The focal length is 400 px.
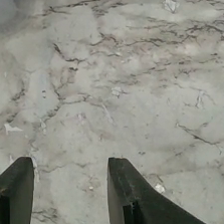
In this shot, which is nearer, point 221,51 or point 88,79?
point 221,51

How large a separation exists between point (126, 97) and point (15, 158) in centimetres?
11.0

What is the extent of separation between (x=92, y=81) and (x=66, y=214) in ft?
0.341

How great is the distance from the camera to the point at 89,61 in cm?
28.9

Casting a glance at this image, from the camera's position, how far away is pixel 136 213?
0.091 m

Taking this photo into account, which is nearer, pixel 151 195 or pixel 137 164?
pixel 151 195

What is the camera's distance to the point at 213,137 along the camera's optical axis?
25.7cm

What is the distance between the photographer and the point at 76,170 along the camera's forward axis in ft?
0.975

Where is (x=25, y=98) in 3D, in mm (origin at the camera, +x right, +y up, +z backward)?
(-69, 10, -313)

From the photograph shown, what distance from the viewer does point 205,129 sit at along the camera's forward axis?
0.258m

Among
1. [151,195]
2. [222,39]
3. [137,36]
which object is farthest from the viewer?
[137,36]

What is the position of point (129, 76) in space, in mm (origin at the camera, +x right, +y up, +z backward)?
(12, 24, -278)

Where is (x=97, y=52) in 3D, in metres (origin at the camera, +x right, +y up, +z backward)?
(-0.010, 0.043, -0.286)

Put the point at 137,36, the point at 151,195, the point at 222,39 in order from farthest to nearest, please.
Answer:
the point at 137,36 > the point at 222,39 > the point at 151,195

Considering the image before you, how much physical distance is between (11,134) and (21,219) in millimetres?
213

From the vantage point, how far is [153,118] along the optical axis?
0.892 ft

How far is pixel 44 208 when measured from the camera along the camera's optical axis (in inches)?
12.24

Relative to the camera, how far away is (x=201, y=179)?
26.1cm

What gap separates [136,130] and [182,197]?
0.055 meters

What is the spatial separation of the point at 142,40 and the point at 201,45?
40mm

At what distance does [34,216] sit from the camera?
31.5 centimetres

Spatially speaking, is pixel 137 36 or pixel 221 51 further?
pixel 137 36

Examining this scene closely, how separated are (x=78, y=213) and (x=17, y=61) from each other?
0.129 metres
